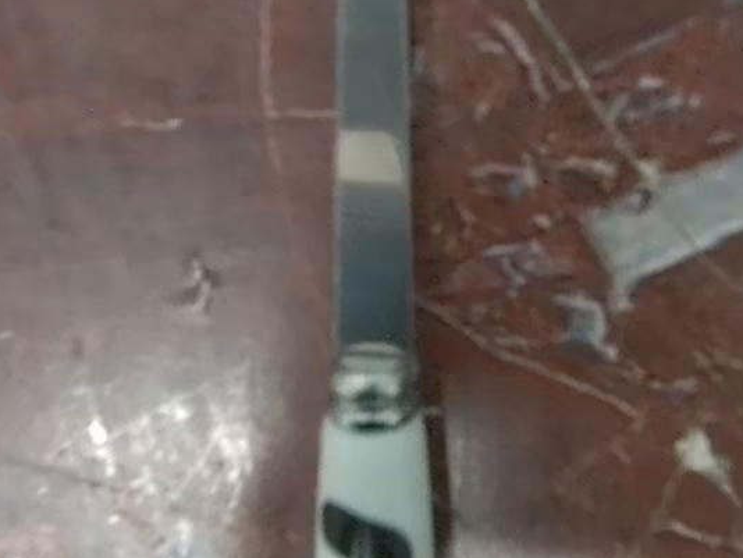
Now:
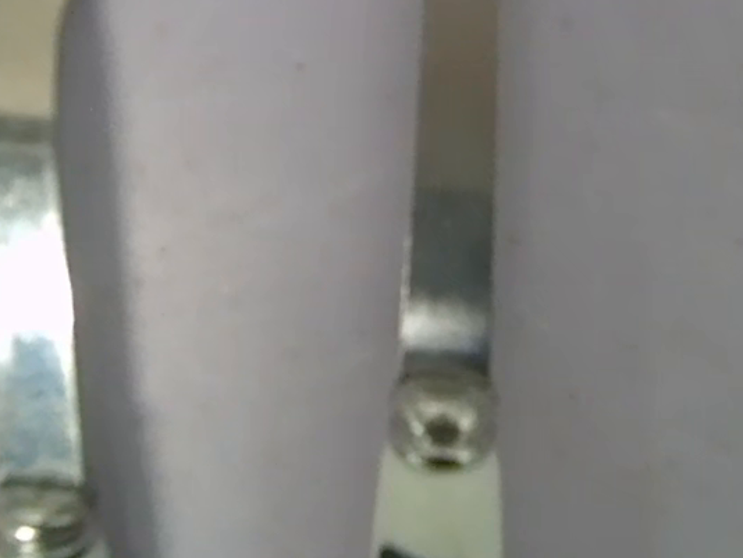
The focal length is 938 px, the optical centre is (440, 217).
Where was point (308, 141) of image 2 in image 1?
out of view
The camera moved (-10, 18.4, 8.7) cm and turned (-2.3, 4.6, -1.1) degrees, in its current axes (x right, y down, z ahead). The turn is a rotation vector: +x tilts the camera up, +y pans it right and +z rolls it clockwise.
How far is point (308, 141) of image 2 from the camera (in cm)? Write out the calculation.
Same point in image 1: out of view, so can't triangulate
Depth by eye ≈ 7.5 cm
